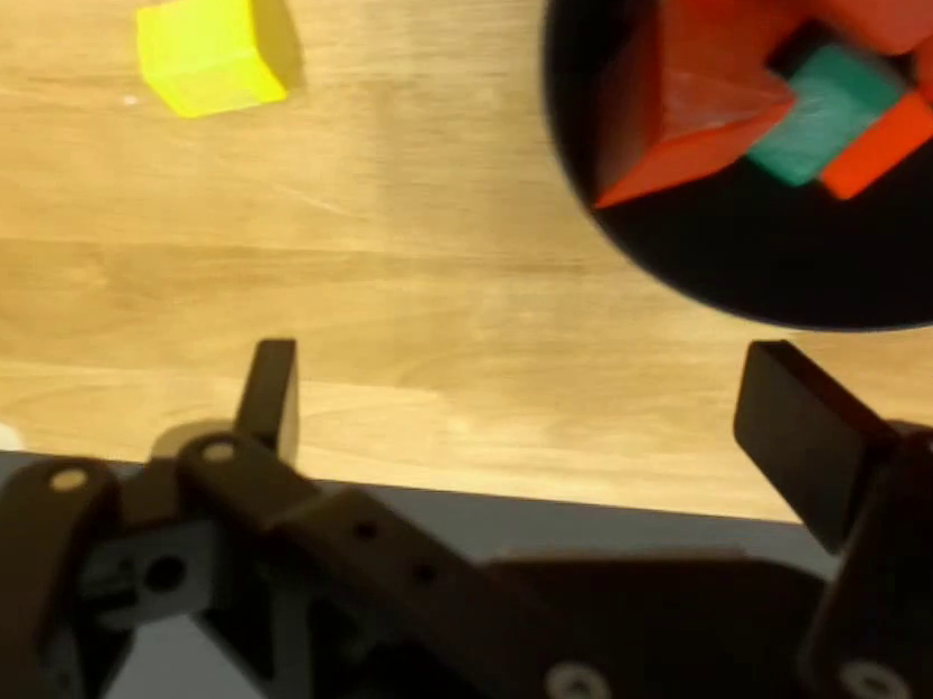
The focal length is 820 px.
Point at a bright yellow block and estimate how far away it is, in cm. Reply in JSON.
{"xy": [219, 52], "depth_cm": 25.8}
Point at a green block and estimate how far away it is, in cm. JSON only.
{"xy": [846, 87], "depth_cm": 21.9}
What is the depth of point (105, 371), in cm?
41.3
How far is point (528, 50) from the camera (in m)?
0.276
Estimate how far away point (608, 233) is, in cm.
24.2
